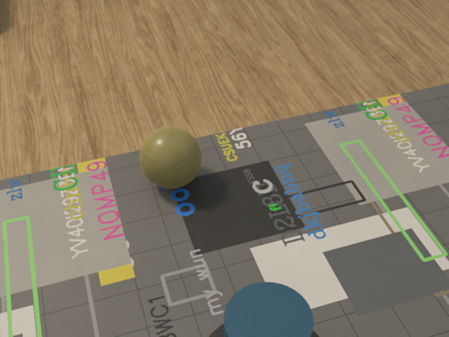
depth at the ball located at (x=170, y=157):
38.9 cm.
the surface at (x=351, y=189) to the ball located at (x=170, y=157) straight line:
12.8 cm.
the surface at (x=272, y=52) range from camera:
193.4 cm.
shallower of the surface at (x=154, y=61) and the surface at (x=351, y=189):
The surface at (x=351, y=189).
the surface at (x=378, y=269) depth value:
36.2 cm.
depth reading for the surface at (x=175, y=144):
39.1 cm.
camera range to the surface at (x=169, y=147):
39.0 cm.
